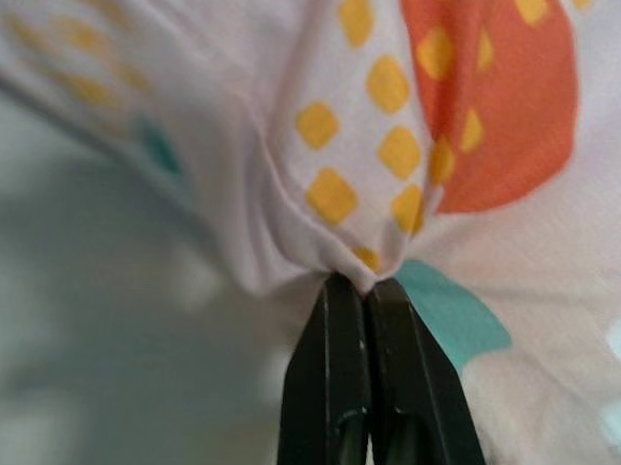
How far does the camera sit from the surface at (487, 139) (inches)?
3.4 in

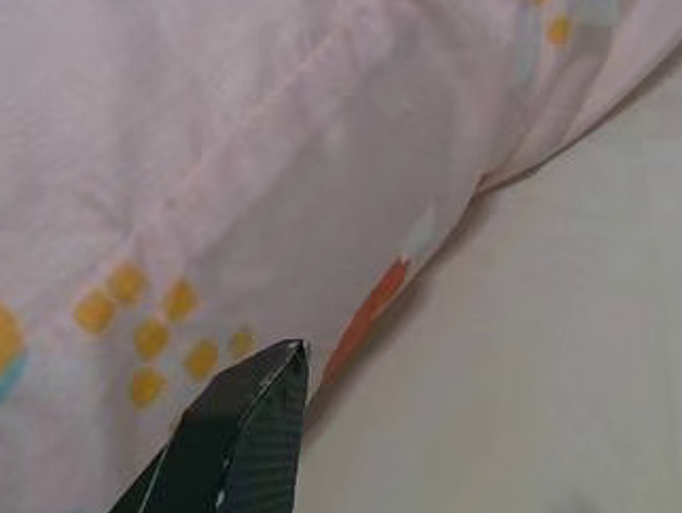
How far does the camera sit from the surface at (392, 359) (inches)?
8.5 in

